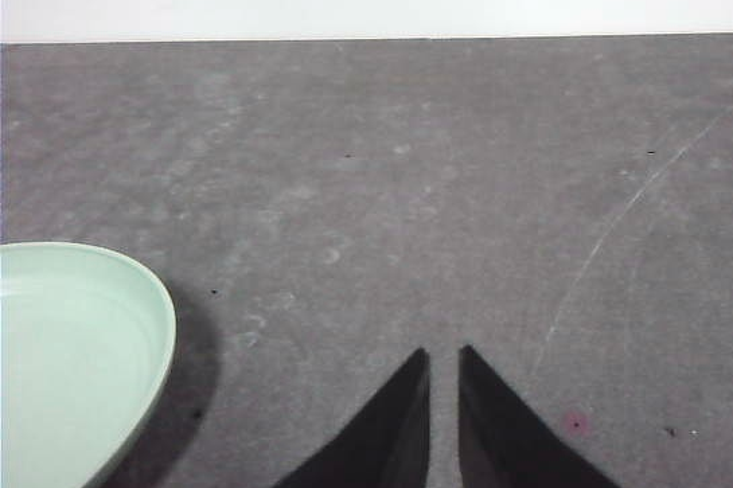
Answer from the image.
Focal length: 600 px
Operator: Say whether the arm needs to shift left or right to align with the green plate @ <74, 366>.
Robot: Left.
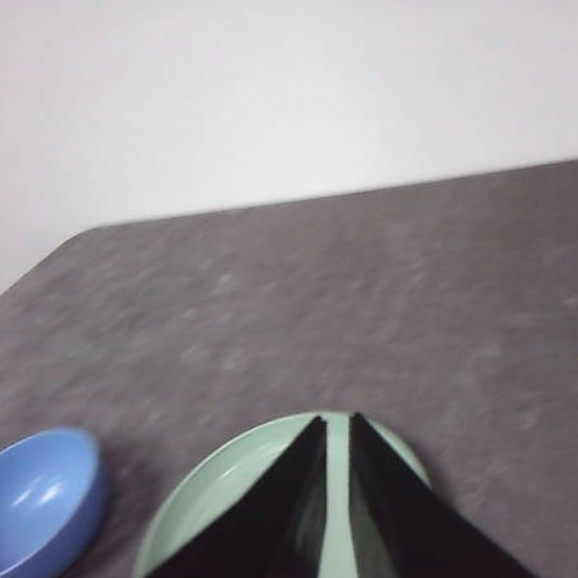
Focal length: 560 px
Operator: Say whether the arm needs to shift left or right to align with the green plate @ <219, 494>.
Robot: Left.
